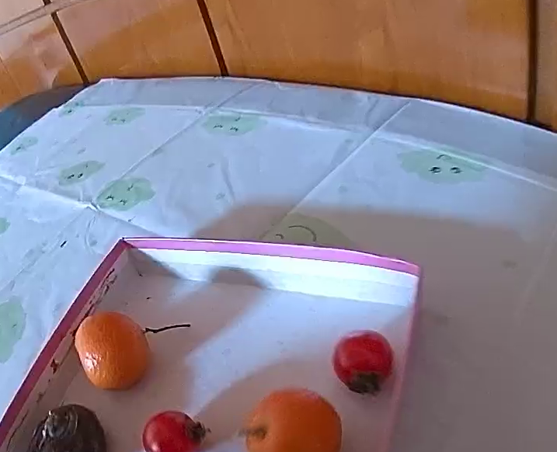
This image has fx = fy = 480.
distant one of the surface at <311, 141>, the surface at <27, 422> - The surface at <311, 141>.
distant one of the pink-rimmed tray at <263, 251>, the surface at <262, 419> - The pink-rimmed tray at <263, 251>.
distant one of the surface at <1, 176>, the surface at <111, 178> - The surface at <1, 176>.
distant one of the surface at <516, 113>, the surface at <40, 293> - The surface at <516, 113>.
